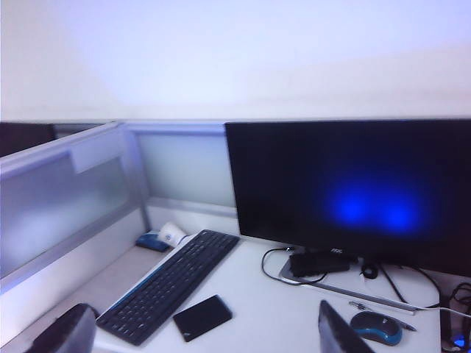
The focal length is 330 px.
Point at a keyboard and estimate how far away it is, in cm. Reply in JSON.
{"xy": [137, 314], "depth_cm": 78.0}
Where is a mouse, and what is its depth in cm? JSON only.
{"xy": [375, 326], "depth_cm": 65.6}
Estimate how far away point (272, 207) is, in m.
0.850
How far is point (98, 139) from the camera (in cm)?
104.6
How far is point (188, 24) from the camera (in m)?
0.923
